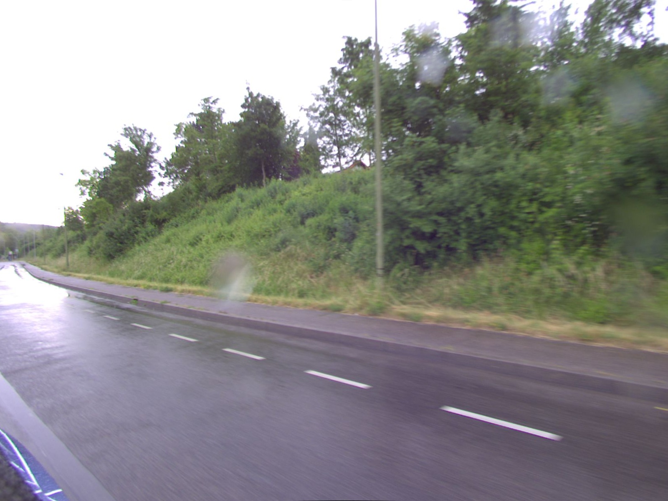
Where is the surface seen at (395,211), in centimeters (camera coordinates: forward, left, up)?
(986, -147, 90)

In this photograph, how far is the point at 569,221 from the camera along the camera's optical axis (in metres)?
8.47

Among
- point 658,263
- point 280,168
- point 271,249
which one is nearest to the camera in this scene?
point 658,263

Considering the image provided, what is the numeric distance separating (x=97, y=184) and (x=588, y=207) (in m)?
52.9

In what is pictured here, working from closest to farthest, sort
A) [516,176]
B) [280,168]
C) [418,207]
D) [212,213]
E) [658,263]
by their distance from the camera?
[658,263] → [516,176] → [418,207] → [212,213] → [280,168]

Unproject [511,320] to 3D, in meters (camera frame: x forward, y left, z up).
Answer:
(7.18, -3.11, -1.19)

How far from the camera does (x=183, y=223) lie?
99.3 feet

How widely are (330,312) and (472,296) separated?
10.3 feet

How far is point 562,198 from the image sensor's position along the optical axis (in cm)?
829

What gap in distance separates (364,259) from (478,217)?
3656 millimetres

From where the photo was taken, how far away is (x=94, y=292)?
57.1ft

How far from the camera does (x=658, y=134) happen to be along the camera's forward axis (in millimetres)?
7076

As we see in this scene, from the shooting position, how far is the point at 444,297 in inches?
355

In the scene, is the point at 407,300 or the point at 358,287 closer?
the point at 407,300

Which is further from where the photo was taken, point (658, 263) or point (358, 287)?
point (358, 287)

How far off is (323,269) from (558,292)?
24.8 ft

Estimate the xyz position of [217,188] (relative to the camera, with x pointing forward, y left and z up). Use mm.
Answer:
(32921, 9055, 4669)

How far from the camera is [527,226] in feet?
28.9

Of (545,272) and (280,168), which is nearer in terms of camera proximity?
(545,272)

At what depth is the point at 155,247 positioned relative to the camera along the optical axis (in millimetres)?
25579

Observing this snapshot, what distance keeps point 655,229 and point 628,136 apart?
180cm

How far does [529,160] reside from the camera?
9.05 meters

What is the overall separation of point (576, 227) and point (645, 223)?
3.89 ft
